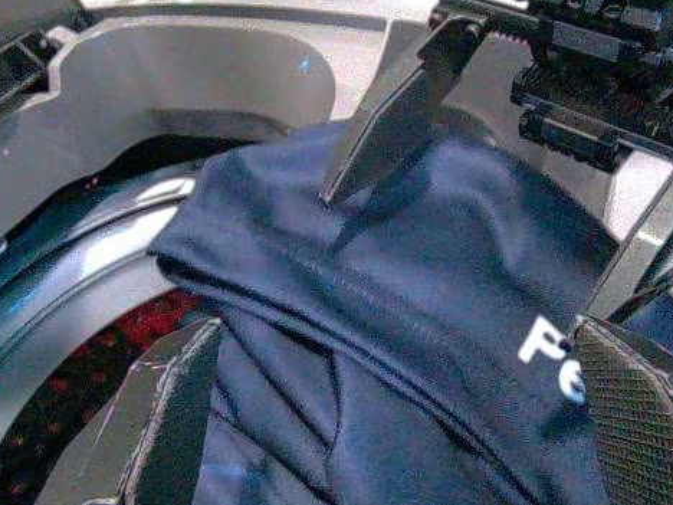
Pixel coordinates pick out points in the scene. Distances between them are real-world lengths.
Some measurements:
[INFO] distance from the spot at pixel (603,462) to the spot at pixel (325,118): 0.264 metres
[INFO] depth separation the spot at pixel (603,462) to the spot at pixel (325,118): 0.234 metres
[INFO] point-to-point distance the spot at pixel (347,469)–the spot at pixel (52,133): 0.368 metres
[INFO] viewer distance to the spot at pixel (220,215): 0.209 metres
